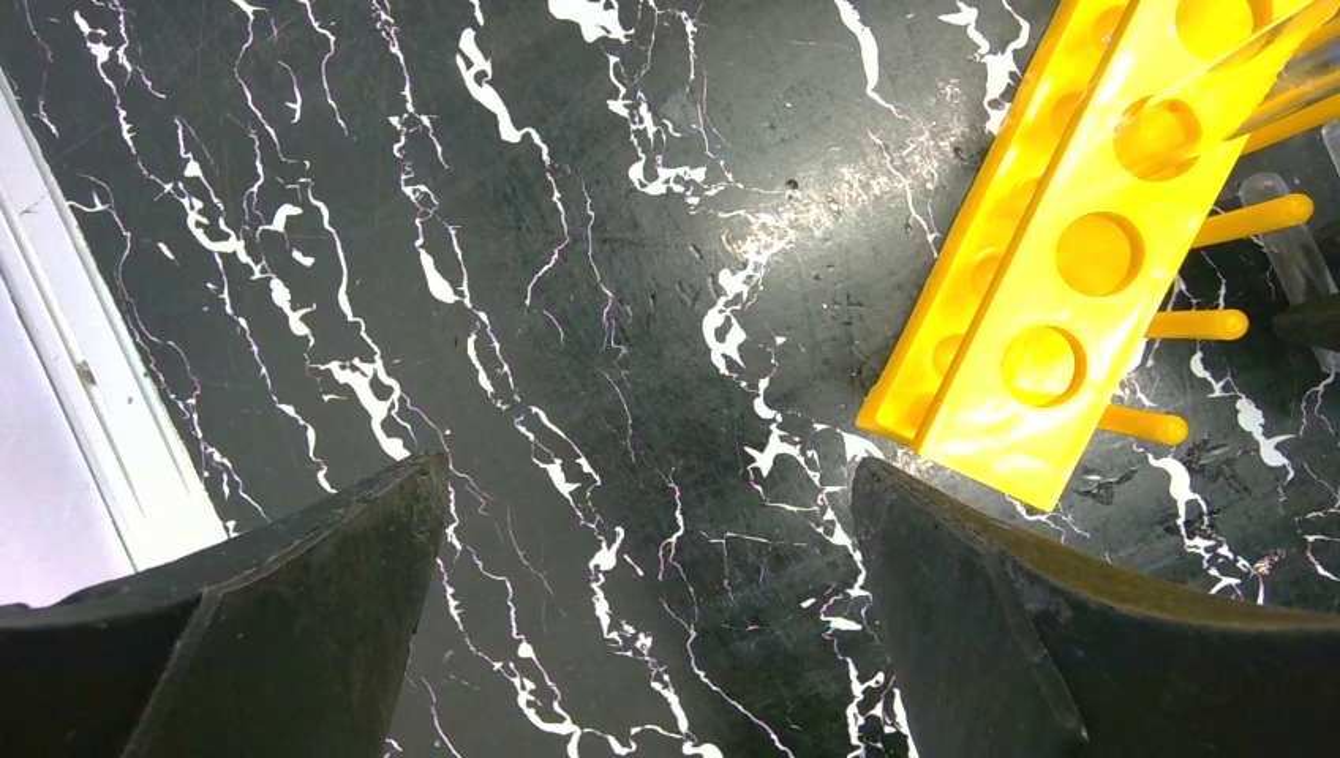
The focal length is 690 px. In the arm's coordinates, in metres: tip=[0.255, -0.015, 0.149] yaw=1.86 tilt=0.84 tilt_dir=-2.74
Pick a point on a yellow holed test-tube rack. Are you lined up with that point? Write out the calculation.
Yellow holed test-tube rack: pixel (1151, 71)
Going straight down, the gripper lands at: (691, 414)
Error right in the picture ≈ 0.122 m
Error up in the picture ≈ 0.096 m
Picture right, in the arm's axes = (cos(yaw), sin(yaw)) = (cos(1.86), sin(1.86)) = (-0.285, 0.958)
Picture up, in the arm's axes = (-sin(yaw), cos(yaw)) = (-0.958, -0.285)
Move = error right × picture right + error up × picture up = 0.122 × (-0.285, 0.958) + 0.096 × (-0.958, -0.285) = (-0.127, 0.090) m
New position = tip + move = (0.255, -0.015) + (-0.127, 0.090) = (0.128, 0.075) m
Length of the move = √((-0.127)² + 0.090²) = 0.156 m
Lined up (within 0.02 m)? 0.156 ≥ 0.02, so no
